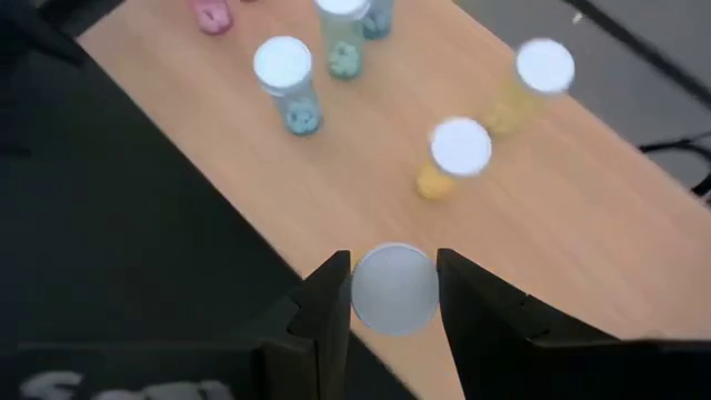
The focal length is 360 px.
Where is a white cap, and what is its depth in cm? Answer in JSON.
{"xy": [544, 57], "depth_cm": 16.2}
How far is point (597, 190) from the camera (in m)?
0.22
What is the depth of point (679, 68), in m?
1.29
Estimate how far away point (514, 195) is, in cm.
21.4
